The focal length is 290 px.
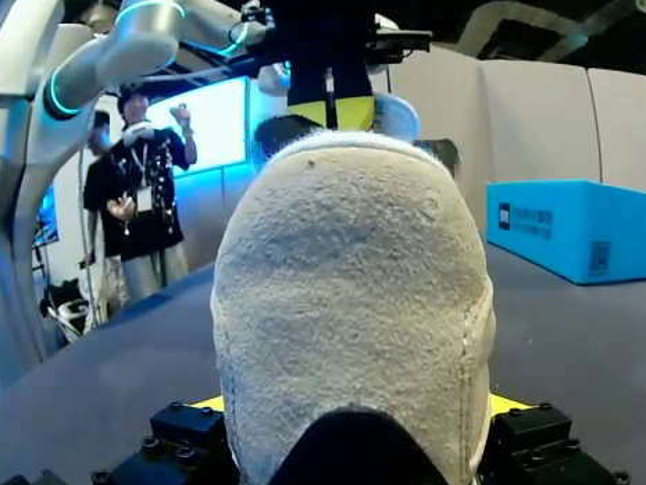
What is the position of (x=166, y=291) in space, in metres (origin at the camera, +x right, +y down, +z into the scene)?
(-0.266, 0.071, 0.436)

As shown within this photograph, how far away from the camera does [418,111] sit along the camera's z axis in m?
1.523

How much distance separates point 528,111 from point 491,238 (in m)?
1.548

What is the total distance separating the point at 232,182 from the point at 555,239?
202.0 cm

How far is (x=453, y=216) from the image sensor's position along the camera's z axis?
0.194 ft

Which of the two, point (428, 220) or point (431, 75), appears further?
point (431, 75)

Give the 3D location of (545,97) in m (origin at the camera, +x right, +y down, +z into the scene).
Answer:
(1.405, -1.047, 1.358)

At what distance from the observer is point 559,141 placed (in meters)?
1.365

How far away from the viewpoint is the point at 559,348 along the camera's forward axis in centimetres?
15.8

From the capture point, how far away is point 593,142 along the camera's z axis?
4.012 ft

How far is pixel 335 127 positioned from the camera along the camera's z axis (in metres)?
0.141

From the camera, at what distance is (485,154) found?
1.637 metres

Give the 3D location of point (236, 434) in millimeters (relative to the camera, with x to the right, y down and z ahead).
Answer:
(-23, 45, 58)

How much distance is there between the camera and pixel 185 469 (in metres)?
0.050

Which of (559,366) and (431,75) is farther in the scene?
(431,75)

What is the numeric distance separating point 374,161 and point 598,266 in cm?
40.9

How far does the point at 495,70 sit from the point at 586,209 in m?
1.904

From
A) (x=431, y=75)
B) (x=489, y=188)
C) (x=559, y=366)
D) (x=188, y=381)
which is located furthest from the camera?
(x=431, y=75)

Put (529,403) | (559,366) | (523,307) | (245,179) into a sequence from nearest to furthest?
(529,403)
(559,366)
(523,307)
(245,179)

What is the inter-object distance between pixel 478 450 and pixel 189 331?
0.935ft

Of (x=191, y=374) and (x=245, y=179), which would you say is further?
(x=245, y=179)

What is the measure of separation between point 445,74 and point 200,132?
5.580 feet

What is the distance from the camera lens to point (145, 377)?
185 mm
